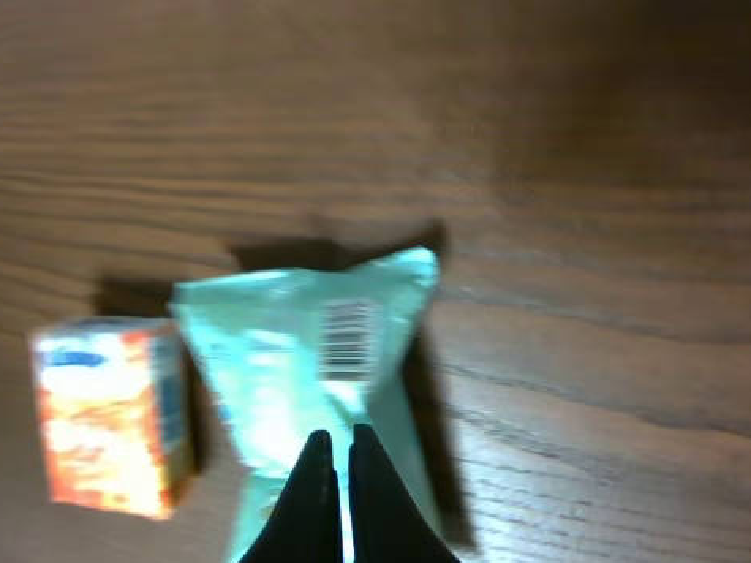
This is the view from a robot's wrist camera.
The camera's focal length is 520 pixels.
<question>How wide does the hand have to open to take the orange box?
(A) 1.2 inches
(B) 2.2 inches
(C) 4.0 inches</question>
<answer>B</answer>
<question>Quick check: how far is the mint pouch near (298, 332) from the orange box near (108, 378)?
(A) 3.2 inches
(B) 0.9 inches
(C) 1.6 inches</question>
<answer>A</answer>
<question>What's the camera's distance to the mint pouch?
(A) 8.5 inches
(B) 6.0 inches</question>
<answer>B</answer>
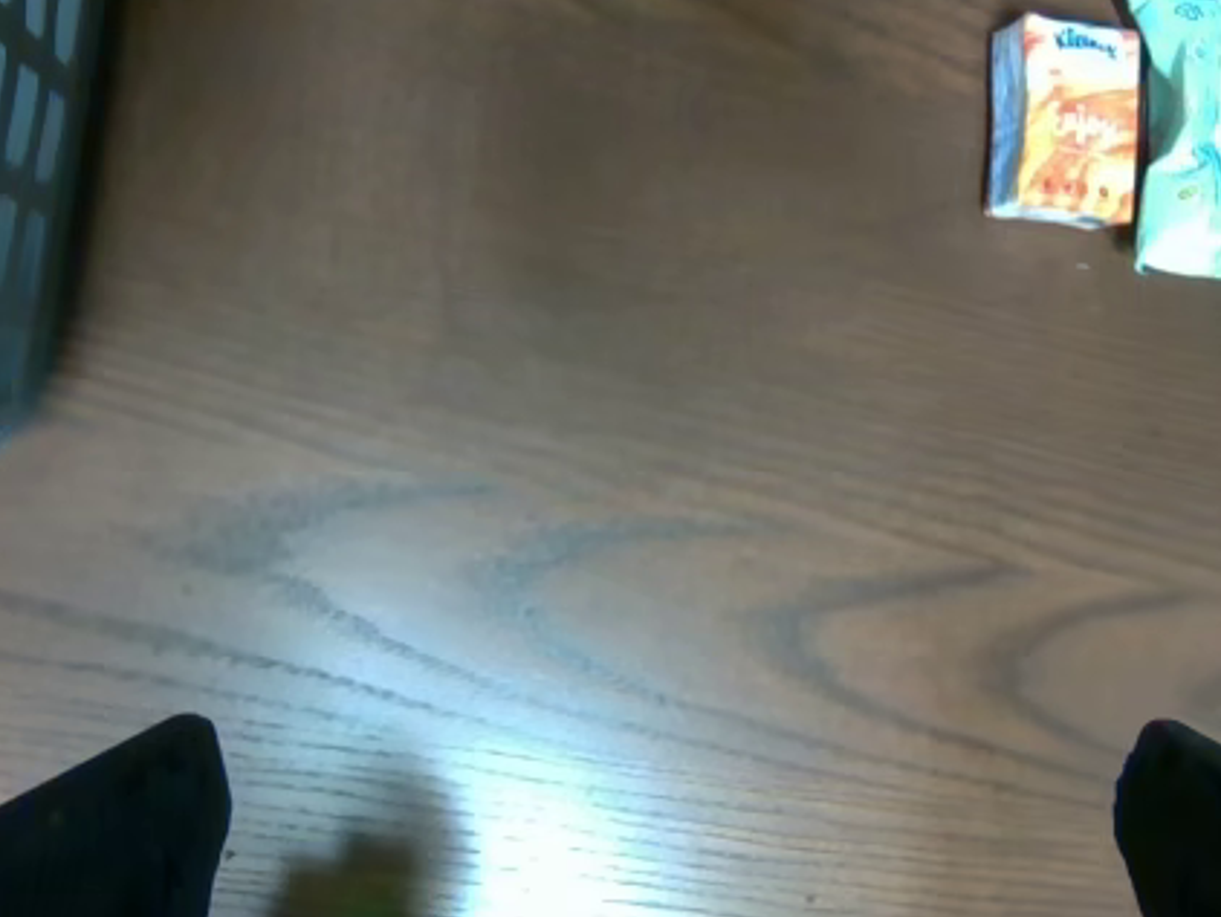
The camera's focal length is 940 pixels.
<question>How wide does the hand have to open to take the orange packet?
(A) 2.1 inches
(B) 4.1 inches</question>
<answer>A</answer>
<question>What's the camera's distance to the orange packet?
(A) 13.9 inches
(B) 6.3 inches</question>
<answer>A</answer>
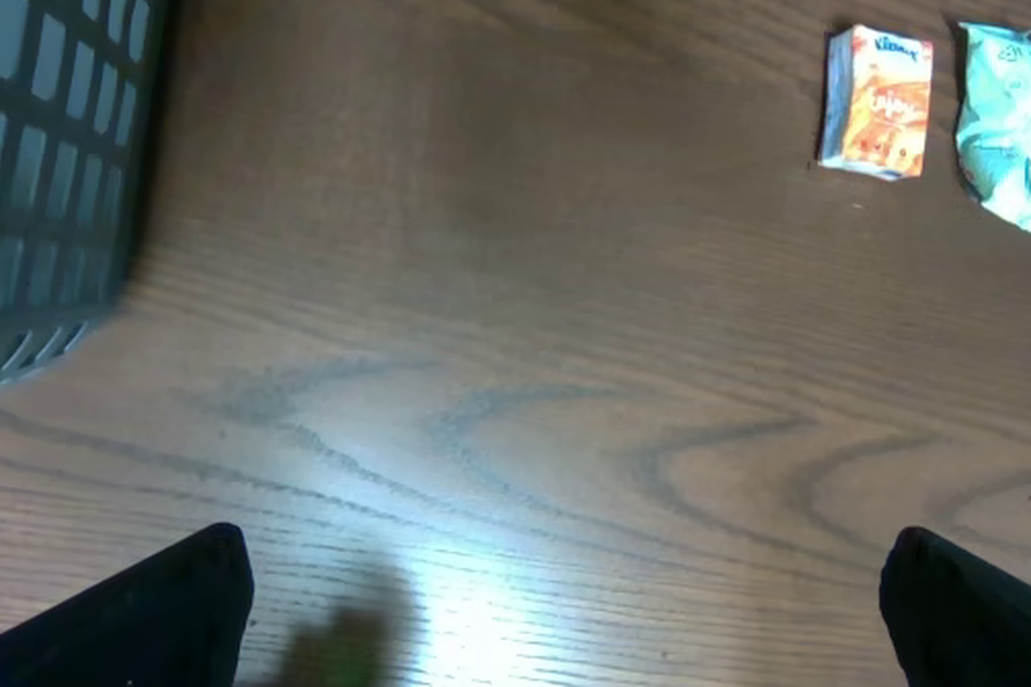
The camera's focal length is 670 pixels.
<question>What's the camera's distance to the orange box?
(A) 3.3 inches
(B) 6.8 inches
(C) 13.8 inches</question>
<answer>C</answer>
